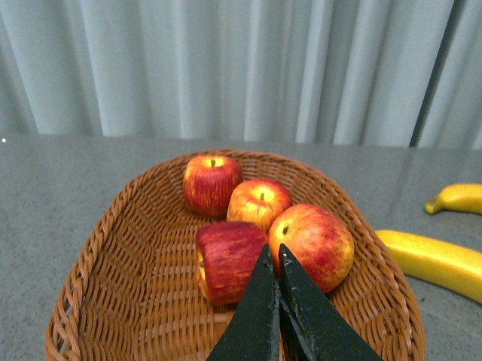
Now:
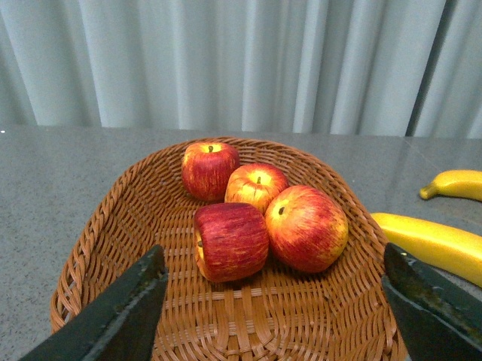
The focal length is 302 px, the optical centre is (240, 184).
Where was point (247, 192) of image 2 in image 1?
[250, 209]
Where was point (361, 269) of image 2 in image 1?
[367, 293]
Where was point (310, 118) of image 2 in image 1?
[313, 128]
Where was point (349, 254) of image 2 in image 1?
[355, 276]
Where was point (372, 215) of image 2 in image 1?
[378, 233]
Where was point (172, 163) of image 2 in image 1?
[174, 176]
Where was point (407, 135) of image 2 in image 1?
[412, 146]
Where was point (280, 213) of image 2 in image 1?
[284, 233]
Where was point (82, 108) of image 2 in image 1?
[84, 117]
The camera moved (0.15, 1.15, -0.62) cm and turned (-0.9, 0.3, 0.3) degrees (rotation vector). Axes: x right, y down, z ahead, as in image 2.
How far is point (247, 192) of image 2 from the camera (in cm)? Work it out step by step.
Same point in image 1: (250, 209)
Lens distortion: small
Without the rotation = (250, 209) rotated by (0.9, -0.3, -0.3) degrees = (249, 204)
Disparity in y = 204 - 192 = 12 px
Pixels from centre = 204 - 184 = 20 px
Depth = (focal length × move down - pixels from centre × move ahead) / disparity = (302 × 1.15 - 20 × (-0.62)) / 12 = (347.3 - (-12.4)) / 12 = 359.7 / 12 = 30.0 cm
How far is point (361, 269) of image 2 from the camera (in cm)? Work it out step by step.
Same point in image 1: (367, 293)
Lens distortion: small
Without the rotation = (367, 293) rotated by (0.9, -0.3, -0.3) degrees = (365, 287)
Disparity in y = 287 - 269 = 18 px
Pixels from centre = 287 - 184 = 103 px
Depth = (focal length × move down - pixels from centre × move ahead) / disparity = (302 × 1.15 - 103 × (-0.62)) / 18 = (347.3 - (-63.86)) / 18 = 411.16 / 18 = 22.8 cm
